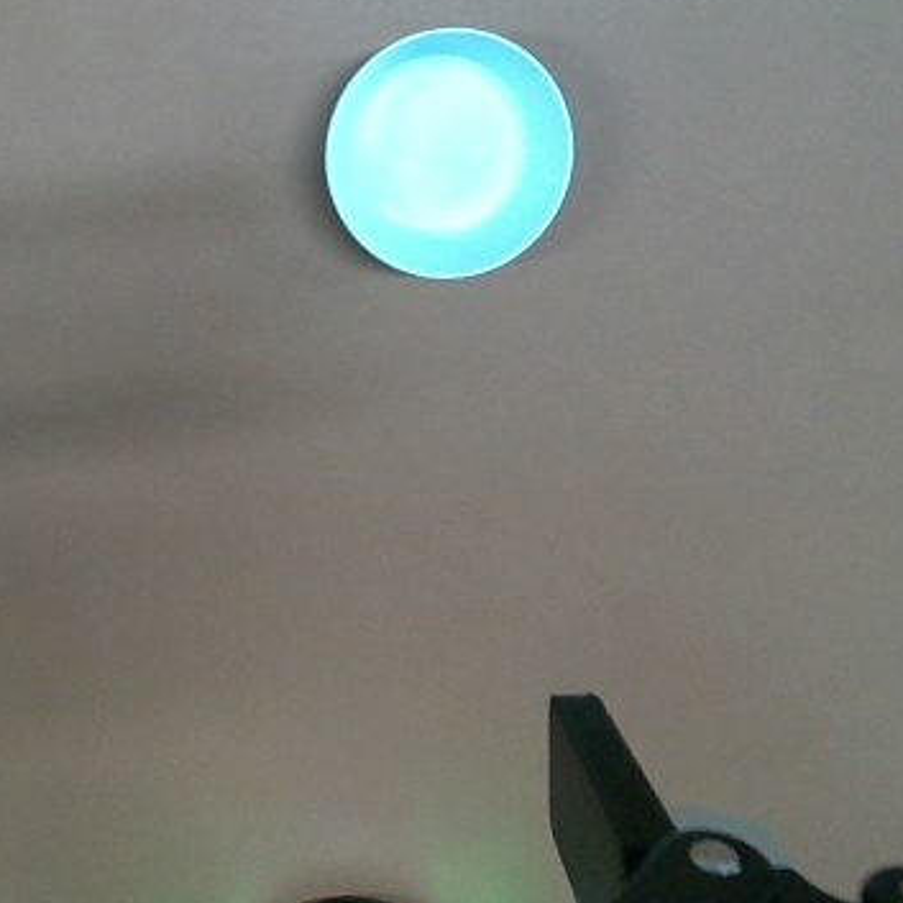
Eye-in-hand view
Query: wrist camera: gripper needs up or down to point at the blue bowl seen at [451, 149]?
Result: Up.
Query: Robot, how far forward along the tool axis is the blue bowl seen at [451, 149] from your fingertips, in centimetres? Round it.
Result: ~36 cm.
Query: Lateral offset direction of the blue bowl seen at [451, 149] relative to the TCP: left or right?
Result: Right.
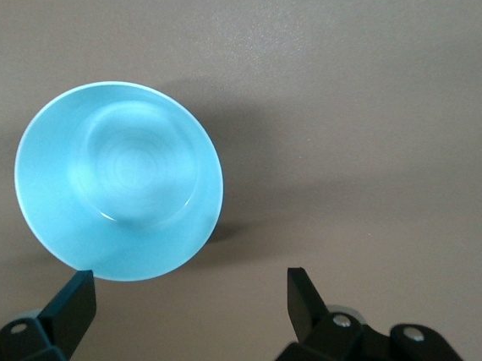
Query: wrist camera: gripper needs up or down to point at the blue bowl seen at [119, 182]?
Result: Up.
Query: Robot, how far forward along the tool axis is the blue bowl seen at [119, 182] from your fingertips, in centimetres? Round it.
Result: ~8 cm.
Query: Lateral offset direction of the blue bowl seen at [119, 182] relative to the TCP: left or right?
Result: Left.
